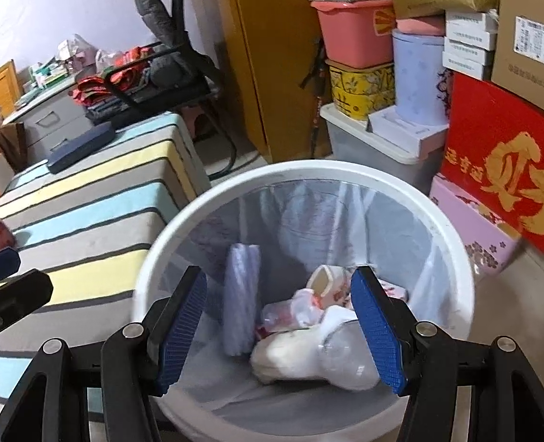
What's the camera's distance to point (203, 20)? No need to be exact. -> That's 103 cm.
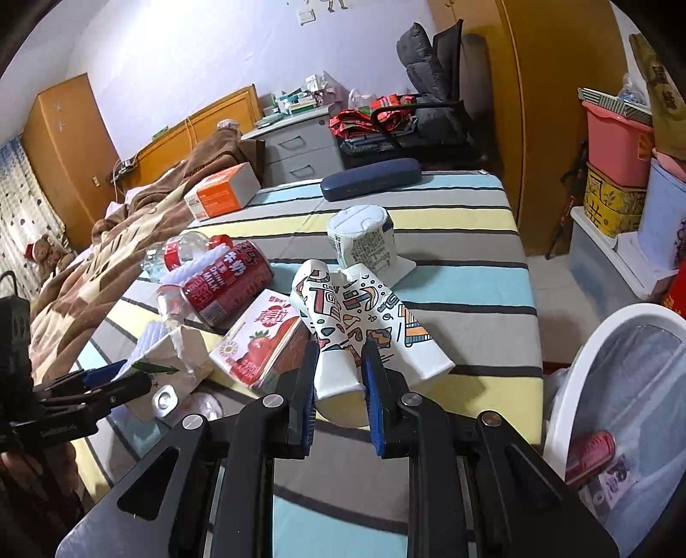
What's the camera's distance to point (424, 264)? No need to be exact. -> That's 23 cm.
